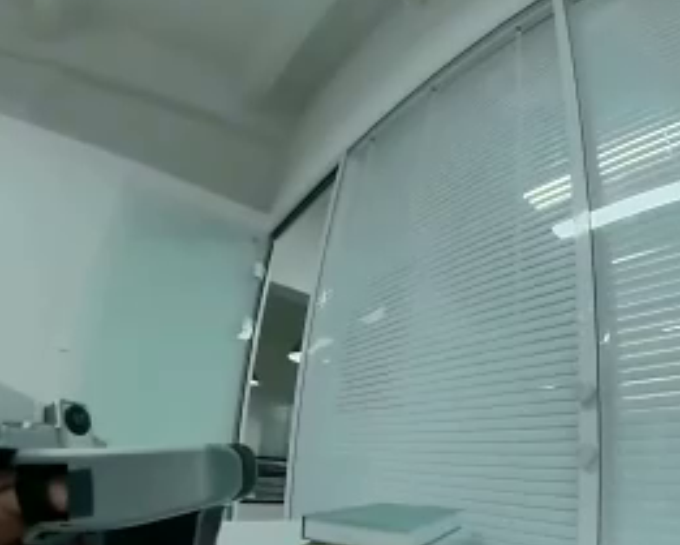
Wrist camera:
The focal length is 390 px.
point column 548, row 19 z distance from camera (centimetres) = 102.7
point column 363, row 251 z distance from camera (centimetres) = 135.9
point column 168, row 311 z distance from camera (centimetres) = 218.3
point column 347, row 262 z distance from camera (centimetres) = 143.1
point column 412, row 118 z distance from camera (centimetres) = 146.1
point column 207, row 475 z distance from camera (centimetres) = 16.6
